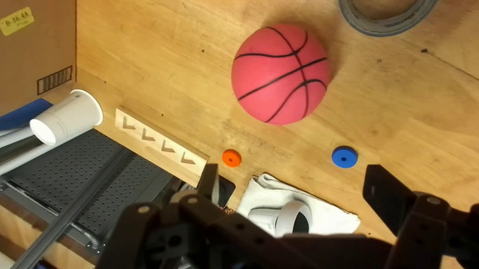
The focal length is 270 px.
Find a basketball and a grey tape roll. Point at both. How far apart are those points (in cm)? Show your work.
Basketball: at (280, 75), depth ≈ 28.8 cm
Grey tape roll: at (378, 29), depth ≈ 28.6 cm
Difference in the image plane ≈ 11.1 cm
Depth difference = 28.8 - 28.6 = 0.2 cm
Straight-line distance = √(difference in the image plane² + depth difference²) = √(11.1² + 0.2²) = 11.1 cm
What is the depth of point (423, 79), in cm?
33.9
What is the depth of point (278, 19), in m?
0.363
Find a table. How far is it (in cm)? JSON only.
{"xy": [404, 119], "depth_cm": 37.4}
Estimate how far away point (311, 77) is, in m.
0.298
